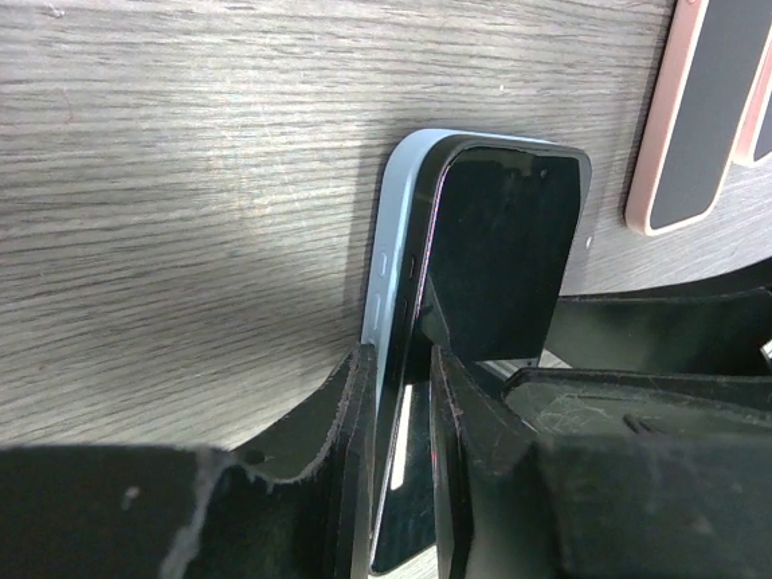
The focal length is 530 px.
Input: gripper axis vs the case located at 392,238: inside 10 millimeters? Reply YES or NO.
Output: NO
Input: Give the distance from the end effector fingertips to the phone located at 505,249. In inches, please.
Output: Looks like 1.7 inches.
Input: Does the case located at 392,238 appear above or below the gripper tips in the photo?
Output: The case located at 392,238 appears above the gripper tips in the photo.
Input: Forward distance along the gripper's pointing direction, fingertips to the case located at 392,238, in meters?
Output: 0.015 meters from the fingertips.
